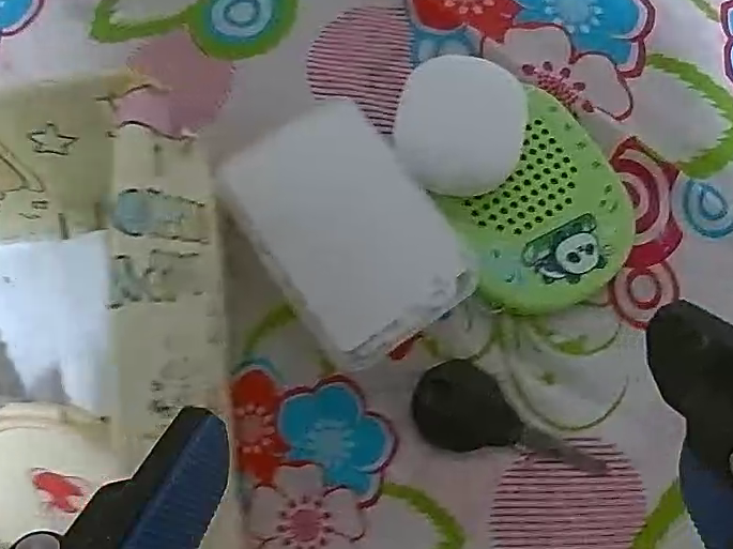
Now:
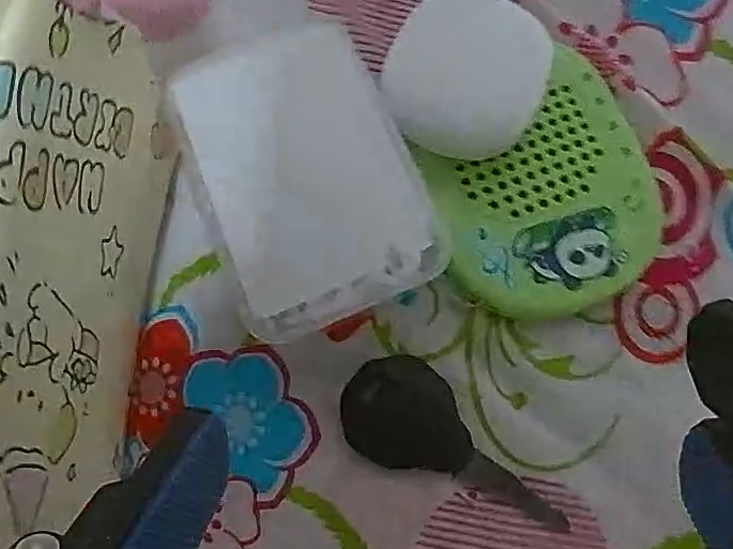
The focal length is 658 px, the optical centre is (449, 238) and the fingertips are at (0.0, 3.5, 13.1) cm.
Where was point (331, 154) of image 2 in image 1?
[370, 213]
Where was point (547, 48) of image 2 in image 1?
[521, 94]
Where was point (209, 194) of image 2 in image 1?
[276, 260]
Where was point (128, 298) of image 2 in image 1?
[224, 358]
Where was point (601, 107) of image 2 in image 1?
[570, 132]
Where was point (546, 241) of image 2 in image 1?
[547, 249]
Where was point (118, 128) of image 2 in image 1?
[201, 222]
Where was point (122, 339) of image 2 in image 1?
[228, 393]
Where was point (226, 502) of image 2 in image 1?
[332, 508]
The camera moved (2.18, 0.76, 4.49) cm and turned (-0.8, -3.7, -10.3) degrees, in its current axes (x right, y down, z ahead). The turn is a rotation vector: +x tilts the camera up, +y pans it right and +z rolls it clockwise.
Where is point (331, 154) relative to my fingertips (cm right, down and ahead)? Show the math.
In image 1: (370, 213)
Lens distortion: small
Without the rotation = (370, 213) rotated by (0.8, 3.7, 10.3) degrees = (419, 194)
Shift in x = 419 - 331 = 88 px
Pixels from centre = 419 - 449 = -30 px
Depth = (focal length × move right - pixels from centre × move ahead) / shift = (658 × 2.18 - (-30) × 4.49) / 88 = (1434.44 - (-134.7)) / 88 = 1569.14 / 88 = 17.8 cm
Right of the camera = (x - centre x) × depth / focal length = (331 - 449) × 17.8 / 658 = -3.2 cm
Down from the camera = (y - centre y) × depth / focal length = (154 - 238) × 17.8 / 658 = -2.3 cm
From the fingertips = (right, down, depth) - fingertips = (-3.2, -2.3, 17.8) - (0.0, 3.5, 13.1) = (-3.2, -5.8, 4.7) cm
Would the fingertips close on that exact spot? no
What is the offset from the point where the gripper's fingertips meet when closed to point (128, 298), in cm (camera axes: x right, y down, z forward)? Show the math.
In image 1: (224, 358)
Lens distortion: too large to triangulate
Depth by eye ≈ 16.3 cm
Right of the camera ≈ -8.7 cm
Down from the camera ≈ 1.6 cm
From the fingertips = (right, down, depth) - fingertips = (-8.7, 1.6, 16.3) - (0.0, 3.5, 13.1) = (-8.7, -1.9, 3.2) cm
Would the fingertips close on that exact spot? no
